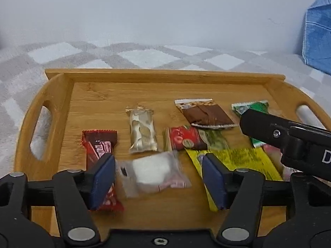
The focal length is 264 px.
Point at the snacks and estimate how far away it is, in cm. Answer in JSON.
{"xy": [142, 135], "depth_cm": 27.4}
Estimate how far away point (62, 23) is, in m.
0.53
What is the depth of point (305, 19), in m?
0.63
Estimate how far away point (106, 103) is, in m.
0.34
